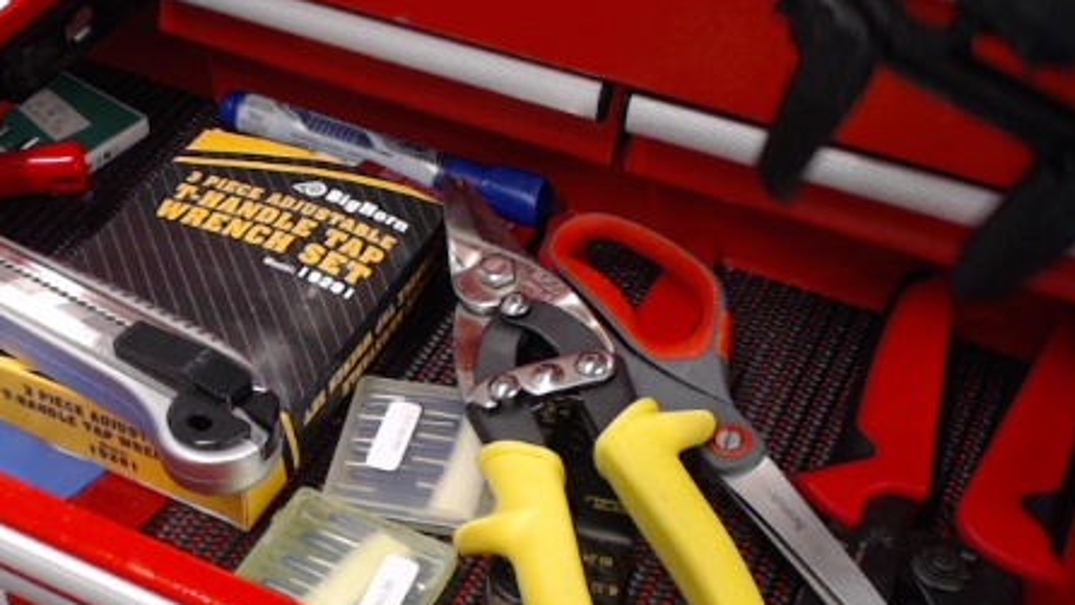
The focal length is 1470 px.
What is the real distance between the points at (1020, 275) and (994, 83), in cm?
4.7
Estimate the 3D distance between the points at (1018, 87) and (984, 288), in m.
0.05
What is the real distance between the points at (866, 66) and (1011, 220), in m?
0.07
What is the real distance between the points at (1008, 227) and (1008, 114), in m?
0.04
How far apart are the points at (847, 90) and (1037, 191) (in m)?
0.06
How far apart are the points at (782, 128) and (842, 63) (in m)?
0.02
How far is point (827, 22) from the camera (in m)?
0.32
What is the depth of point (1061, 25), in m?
0.30
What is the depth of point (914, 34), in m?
0.33
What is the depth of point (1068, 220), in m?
0.32
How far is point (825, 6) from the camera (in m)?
0.33
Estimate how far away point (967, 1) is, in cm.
30.5
